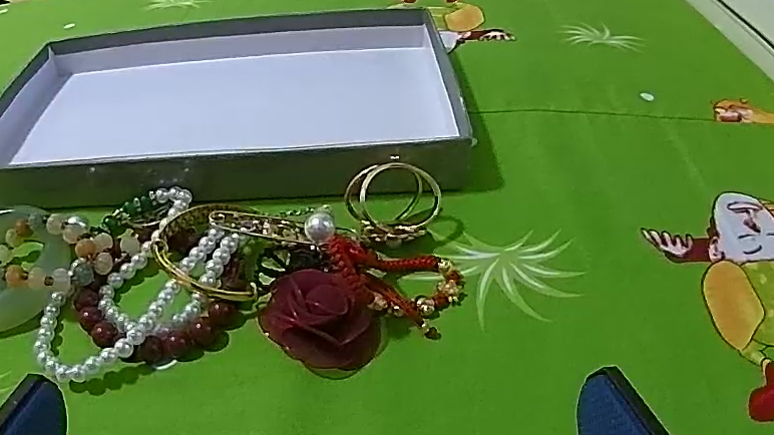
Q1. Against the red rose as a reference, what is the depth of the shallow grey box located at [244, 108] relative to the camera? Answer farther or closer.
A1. Farther.

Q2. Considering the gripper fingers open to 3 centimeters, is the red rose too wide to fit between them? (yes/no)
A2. Yes.

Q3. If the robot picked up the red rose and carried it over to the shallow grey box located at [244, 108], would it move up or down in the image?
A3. Up.

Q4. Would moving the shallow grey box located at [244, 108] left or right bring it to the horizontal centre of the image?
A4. Right.

